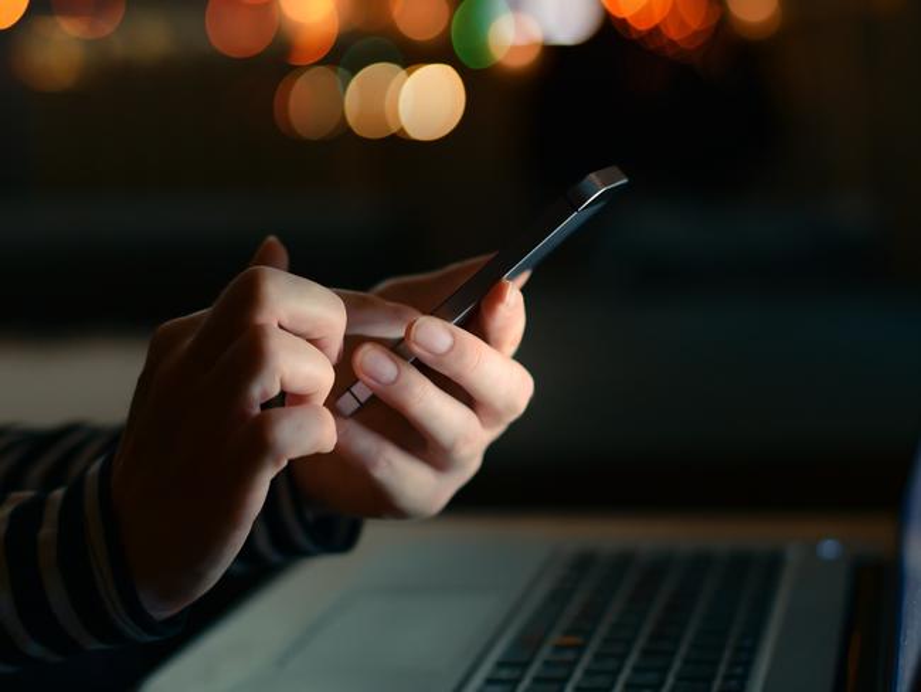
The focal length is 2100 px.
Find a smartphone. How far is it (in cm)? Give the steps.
Location: (512, 263)
Opposite edges: (336, 410), (619, 169)
Span in pixels = sqrt((619 - 336)**2 + (410 - 169)**2) = 372 px
Actual span ~ 12.3 cm
Depth = focal length * actual span / span in pixels = 2100 * 12.3 / 372 = 69.4 cm
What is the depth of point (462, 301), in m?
0.707
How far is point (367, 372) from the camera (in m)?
0.695
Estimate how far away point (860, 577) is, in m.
0.914
